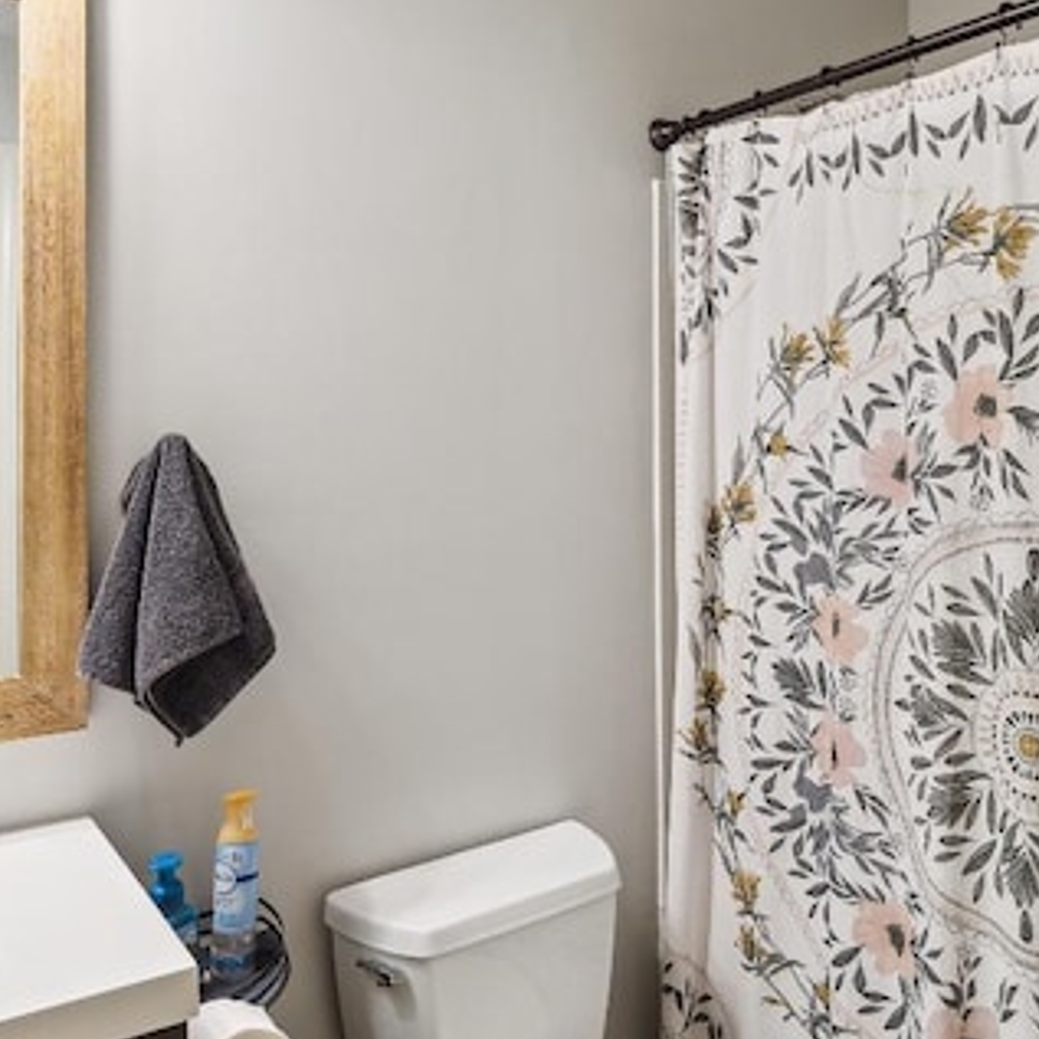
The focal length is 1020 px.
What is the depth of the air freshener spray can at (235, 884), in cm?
133.4
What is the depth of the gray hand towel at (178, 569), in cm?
130.0
